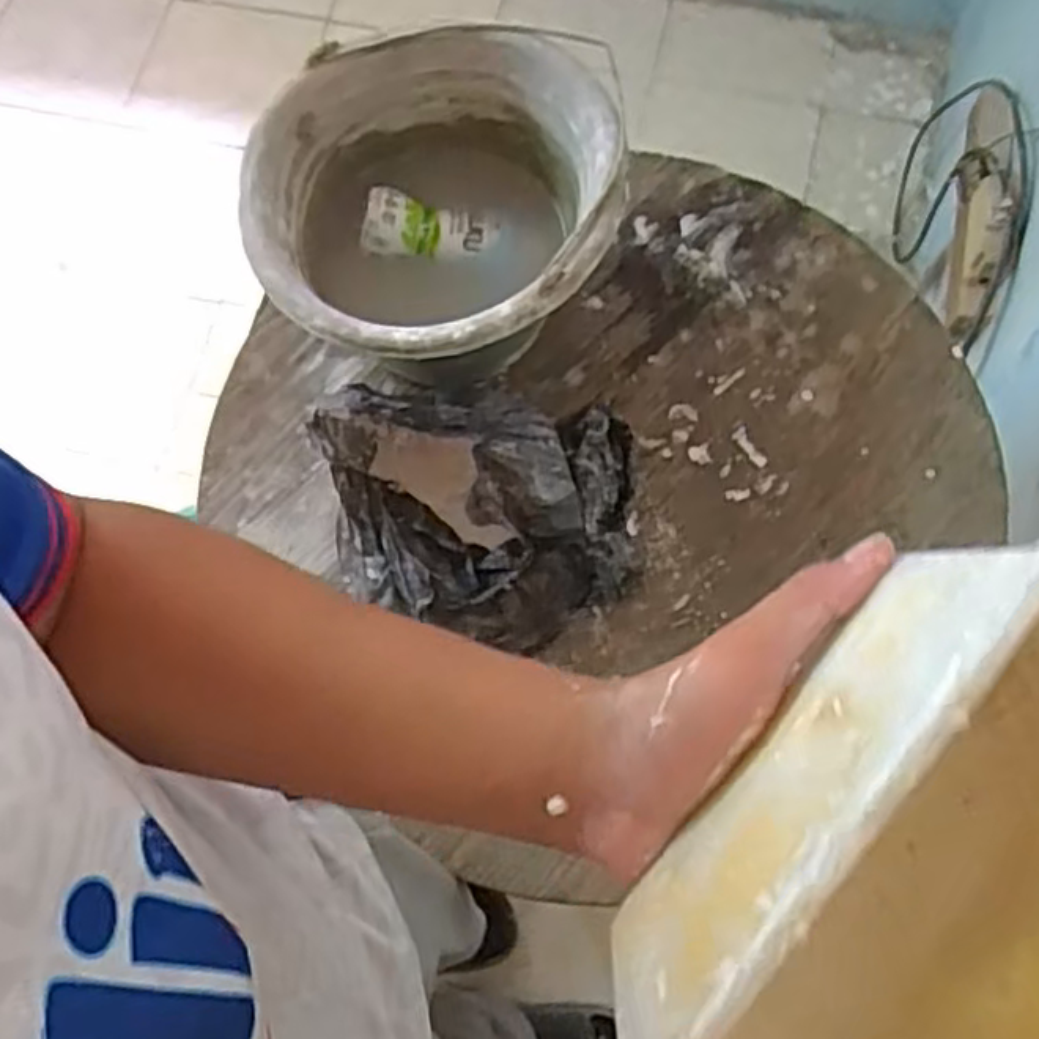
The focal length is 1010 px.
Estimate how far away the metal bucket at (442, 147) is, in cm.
71.8
